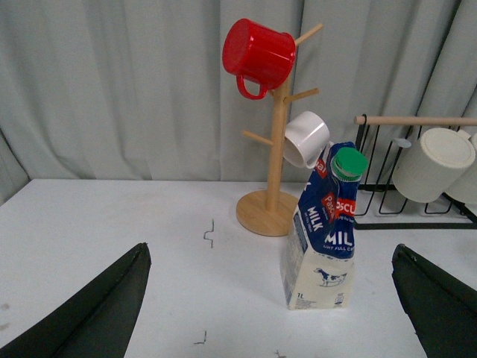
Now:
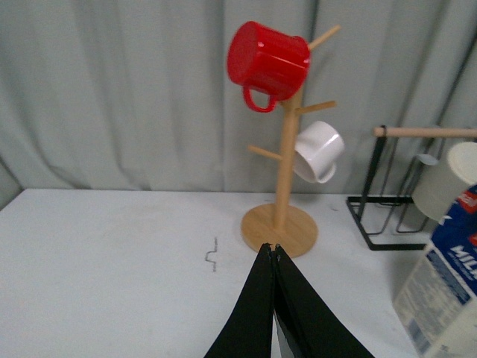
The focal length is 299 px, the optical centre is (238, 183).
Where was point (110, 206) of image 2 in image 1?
[114, 193]
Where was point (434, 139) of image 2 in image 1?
[412, 128]
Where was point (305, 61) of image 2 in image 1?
[291, 54]
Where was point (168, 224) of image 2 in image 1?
[169, 208]
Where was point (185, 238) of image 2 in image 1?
[185, 220]
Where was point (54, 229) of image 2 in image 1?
[63, 213]
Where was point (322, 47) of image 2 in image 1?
[308, 43]
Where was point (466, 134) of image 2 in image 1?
[439, 122]
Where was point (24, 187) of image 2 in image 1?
[32, 177]
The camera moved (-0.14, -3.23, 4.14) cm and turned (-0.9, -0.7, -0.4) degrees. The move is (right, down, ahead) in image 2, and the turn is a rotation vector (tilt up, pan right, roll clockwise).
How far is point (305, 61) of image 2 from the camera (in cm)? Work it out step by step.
Match in image 1: (291, 54)
Lens distortion: small
Corrected for the turn = (291, 54) rotated by (0.9, 0.7, 0.4) degrees = (296, 48)
Disparity in y = 48 - 61 = -13 px
Pixels from centre = 48 - 183 = -135 px
Depth = (focal length * move down - pixels from centre * move ahead) / disparity = (299 * (-3.23) - (-135) * 4.14) / (-13) = (-965.77 - (-558.9)) / (-13) = -406.87 / (-13) = 31.3 cm
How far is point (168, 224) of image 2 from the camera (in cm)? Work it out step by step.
Match in image 1: (169, 208)
Lens distortion: small
Corrected for the turn = (169, 208) rotated by (0.9, 0.7, 0.4) degrees = (173, 203)
Disparity in y = 203 - 224 = -21 px
Pixels from centre = 203 - 183 = 20 px
Depth = (focal length * move down - pixels from centre * move ahead) / disparity = (299 * (-3.23) - 20 * 4.14) / (-21) = (-965.77 - 82.8) / (-21) = -1048.57 / (-21) = 49.9 cm
